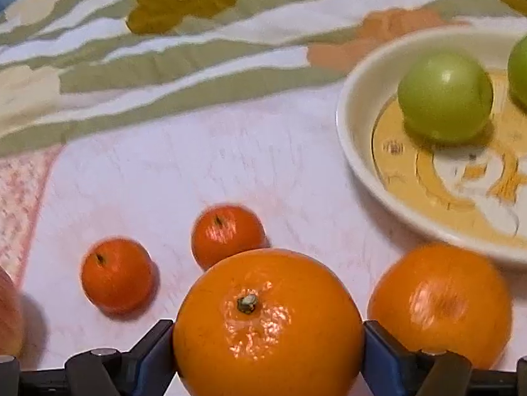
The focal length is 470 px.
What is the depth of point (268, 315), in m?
0.115
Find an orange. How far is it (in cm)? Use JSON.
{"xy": [266, 329], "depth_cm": 11.3}
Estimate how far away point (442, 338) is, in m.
0.155
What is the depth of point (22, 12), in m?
1.038
